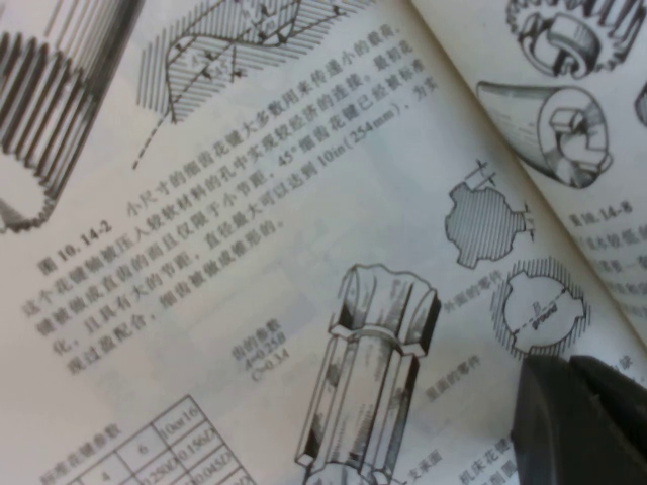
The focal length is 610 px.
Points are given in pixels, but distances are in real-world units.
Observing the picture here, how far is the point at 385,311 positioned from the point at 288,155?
0.03 m

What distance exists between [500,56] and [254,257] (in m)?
0.06

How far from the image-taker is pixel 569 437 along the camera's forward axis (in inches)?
3.25

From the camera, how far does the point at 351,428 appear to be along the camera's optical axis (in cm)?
11.3

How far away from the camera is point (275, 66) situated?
0.362ft

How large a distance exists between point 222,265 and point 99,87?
0.04 metres

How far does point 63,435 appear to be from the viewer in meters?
0.11

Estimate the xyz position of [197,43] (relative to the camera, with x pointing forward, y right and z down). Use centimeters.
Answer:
(10.8, -2.1, -3.6)

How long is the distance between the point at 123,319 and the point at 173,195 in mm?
23

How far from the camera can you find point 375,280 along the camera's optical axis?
0.11 m

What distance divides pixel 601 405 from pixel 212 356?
6.4 cm

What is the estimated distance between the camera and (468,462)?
0.384ft

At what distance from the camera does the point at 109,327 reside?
10.7cm

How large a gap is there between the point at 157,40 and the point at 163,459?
0.241ft

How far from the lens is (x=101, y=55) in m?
0.11

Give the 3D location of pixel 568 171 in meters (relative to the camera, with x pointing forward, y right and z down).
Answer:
(0.106, 0.043, -0.014)

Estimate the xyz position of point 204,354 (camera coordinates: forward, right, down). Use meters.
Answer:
(0.109, -0.020, 0.019)

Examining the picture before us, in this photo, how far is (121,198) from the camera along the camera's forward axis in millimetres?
107
